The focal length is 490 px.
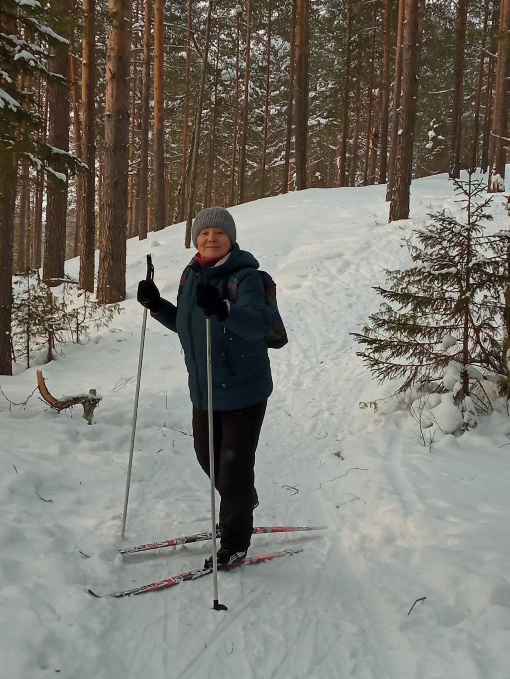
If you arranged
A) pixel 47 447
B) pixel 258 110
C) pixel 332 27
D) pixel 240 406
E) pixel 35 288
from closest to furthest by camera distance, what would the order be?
pixel 240 406
pixel 47 447
pixel 35 288
pixel 332 27
pixel 258 110

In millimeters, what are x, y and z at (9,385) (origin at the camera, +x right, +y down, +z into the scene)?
(-3319, 629, 6576)

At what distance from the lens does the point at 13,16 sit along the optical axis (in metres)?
5.40

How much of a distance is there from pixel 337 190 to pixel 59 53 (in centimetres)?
1275

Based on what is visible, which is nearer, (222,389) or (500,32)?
(222,389)

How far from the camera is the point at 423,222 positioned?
1255 centimetres

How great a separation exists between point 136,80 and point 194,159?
12.8 metres

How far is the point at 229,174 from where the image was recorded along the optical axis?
33.0 meters

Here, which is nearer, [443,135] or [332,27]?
[332,27]

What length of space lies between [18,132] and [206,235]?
13.2ft

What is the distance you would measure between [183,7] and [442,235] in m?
22.9

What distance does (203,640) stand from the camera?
2501 millimetres

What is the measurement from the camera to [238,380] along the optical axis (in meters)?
3.02

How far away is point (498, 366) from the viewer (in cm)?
548

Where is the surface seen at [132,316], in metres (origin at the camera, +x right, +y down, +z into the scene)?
(-2.54, -0.48, 10.08)

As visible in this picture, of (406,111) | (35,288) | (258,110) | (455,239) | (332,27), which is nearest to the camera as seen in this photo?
(455,239)

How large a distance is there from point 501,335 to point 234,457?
15.7 feet

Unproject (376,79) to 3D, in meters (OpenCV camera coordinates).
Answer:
(6.27, -13.47, 25.19)

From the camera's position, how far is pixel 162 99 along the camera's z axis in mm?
17617

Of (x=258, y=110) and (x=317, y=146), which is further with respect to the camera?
(x=317, y=146)

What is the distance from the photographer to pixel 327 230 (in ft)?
46.3

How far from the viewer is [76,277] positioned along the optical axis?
603 inches

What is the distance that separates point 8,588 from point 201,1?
1055 inches
